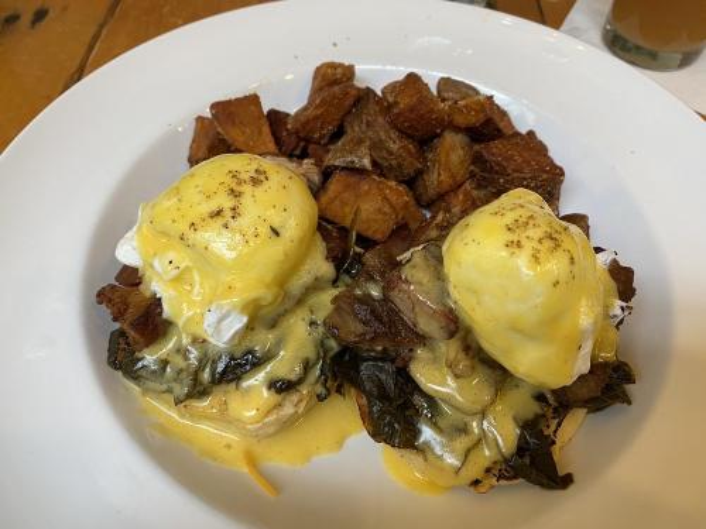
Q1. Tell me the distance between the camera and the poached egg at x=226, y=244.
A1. 14.0in.

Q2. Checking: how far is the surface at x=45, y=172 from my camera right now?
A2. 15.7in.

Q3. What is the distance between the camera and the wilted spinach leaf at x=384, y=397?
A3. 14.2in.

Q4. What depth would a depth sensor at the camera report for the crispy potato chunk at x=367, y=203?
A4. 15.8in.

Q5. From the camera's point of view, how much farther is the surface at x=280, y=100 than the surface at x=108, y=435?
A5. 4.2in.

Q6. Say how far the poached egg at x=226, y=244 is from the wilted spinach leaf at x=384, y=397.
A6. 3.0in.

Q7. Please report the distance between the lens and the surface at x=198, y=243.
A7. 14.1in.

